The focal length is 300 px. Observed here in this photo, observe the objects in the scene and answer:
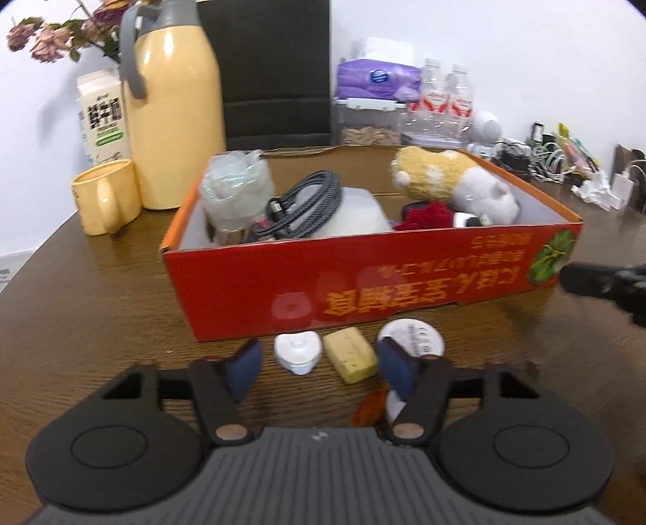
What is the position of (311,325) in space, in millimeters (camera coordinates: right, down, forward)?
(-6, 35, 189)

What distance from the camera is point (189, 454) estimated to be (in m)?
0.049

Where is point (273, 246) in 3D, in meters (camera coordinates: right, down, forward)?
(-0.023, -0.012, 0.149)

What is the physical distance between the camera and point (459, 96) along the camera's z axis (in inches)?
19.82

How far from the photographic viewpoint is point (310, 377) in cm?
16.4

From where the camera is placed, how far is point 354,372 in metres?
0.155

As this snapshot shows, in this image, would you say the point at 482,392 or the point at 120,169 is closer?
the point at 482,392

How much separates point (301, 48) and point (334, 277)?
1.368 feet

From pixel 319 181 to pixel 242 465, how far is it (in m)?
0.215

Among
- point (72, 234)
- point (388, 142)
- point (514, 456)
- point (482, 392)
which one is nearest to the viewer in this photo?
point (514, 456)

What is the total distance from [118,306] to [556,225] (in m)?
0.360

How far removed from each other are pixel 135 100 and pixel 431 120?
1.726ft

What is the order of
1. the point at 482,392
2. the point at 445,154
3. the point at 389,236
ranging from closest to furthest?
the point at 482,392
the point at 389,236
the point at 445,154

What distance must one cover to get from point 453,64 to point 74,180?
2.357 ft

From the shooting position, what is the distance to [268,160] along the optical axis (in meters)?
0.337

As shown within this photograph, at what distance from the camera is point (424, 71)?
0.496m

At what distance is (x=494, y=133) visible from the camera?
0.532 meters

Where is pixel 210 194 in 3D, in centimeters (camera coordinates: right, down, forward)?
(-8.2, -5.6, 21.0)

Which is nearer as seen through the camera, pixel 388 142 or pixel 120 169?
pixel 120 169

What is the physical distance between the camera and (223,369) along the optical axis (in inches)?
3.79

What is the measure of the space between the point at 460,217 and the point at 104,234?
1.336 feet

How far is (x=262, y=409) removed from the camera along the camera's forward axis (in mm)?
147

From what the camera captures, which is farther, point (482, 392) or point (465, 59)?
point (465, 59)
